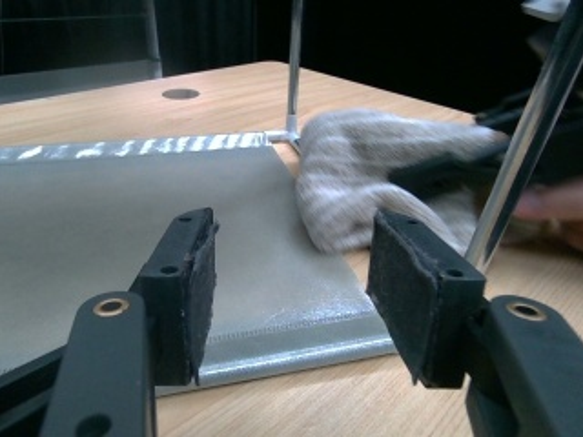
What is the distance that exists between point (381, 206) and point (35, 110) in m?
0.418

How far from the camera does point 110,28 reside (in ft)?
5.498

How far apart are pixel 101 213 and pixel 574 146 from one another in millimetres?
288

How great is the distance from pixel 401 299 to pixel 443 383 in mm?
18

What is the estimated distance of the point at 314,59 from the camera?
152.5 centimetres

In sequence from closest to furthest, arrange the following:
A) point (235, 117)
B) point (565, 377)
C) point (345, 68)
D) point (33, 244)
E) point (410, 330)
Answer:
point (565, 377) → point (410, 330) → point (33, 244) → point (235, 117) → point (345, 68)

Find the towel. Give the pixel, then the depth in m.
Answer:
[378, 172], 0.260 m

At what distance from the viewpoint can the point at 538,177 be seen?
0.739 ft

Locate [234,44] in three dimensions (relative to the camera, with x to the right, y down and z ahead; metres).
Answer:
(-0.340, -1.019, 2.292)

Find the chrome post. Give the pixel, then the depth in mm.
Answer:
(525, 137), 101 mm

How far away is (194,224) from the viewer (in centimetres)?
9.3

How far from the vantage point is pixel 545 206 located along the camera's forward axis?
0.766 feet

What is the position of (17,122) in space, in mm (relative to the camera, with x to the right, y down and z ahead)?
(-297, -104, 401)

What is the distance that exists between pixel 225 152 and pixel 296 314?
210 mm

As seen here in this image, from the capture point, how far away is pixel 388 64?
1.278 meters

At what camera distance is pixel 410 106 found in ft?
1.758

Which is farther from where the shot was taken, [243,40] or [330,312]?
[243,40]

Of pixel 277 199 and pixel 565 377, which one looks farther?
pixel 277 199

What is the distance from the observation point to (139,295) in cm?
7.0
